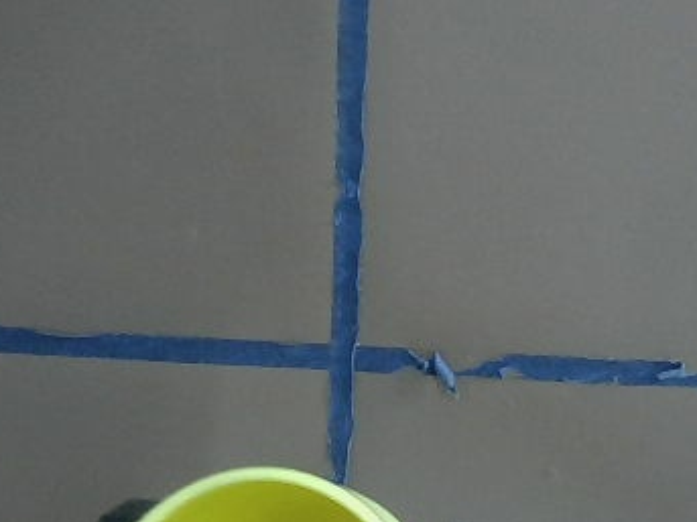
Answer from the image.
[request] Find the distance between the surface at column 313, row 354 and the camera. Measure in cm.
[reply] It's about 34.3 centimeters away.
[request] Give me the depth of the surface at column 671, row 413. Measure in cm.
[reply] It's roughly 34.1 centimeters from the lens.
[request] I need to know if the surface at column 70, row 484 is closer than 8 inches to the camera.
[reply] no
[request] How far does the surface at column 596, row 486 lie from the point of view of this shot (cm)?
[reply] About 34.8 centimeters.
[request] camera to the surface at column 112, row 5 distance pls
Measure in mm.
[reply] About 323 millimeters.
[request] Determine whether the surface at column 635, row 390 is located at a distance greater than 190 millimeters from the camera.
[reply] yes
